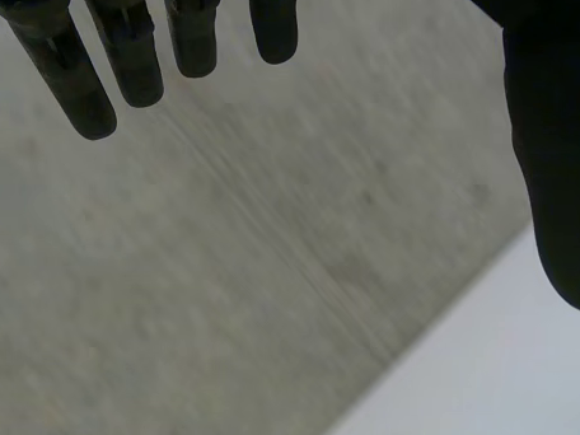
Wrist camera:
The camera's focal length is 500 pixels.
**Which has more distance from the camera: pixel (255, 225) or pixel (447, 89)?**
pixel (447, 89)

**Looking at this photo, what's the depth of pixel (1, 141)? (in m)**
0.483 meters

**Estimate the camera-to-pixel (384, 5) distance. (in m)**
0.603 meters

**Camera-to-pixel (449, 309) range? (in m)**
0.537 meters

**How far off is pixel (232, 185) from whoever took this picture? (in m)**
0.520 meters

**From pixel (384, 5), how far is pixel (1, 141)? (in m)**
0.444 meters

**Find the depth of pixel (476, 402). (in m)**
0.342 meters

